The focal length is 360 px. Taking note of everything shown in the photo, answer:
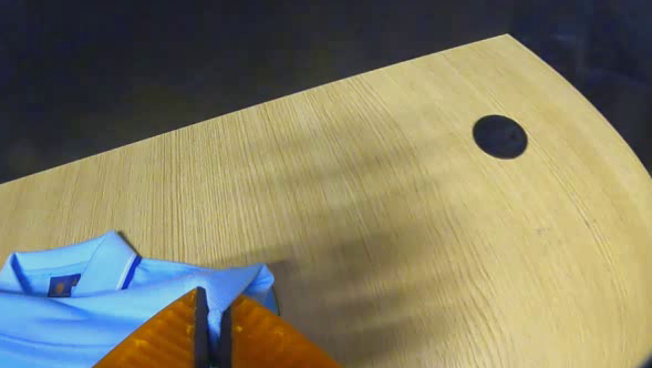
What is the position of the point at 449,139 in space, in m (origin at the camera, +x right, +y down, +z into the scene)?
(0.108, -0.038, 0.290)

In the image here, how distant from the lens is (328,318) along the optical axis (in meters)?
0.216

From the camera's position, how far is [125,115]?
28.7 cm

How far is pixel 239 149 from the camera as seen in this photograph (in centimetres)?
30.6

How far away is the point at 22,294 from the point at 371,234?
29.3 centimetres

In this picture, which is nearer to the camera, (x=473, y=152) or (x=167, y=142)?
(x=473, y=152)

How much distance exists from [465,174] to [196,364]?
0.241 meters

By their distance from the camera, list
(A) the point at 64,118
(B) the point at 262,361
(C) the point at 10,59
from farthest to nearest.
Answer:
(A) the point at 64,118 > (C) the point at 10,59 > (B) the point at 262,361

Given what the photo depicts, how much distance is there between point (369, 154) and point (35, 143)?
1.076 feet

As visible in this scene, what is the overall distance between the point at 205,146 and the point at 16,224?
0.232m

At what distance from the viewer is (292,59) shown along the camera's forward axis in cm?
29.6

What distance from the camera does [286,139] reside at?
1.011ft

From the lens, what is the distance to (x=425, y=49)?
1.114ft

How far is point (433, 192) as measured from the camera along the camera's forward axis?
264 mm

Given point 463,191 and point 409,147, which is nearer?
point 463,191

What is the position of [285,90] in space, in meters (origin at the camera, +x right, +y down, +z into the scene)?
(-0.037, -0.101, 0.329)

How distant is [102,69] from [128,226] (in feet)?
0.508

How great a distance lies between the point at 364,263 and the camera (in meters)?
0.237

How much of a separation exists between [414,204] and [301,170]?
0.313 ft

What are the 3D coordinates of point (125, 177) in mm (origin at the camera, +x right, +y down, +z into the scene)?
(-187, -3, 297)

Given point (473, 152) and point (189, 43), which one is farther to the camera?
point (473, 152)

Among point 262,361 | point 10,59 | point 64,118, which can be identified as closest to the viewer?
point 262,361

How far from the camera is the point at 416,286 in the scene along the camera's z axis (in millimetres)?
224
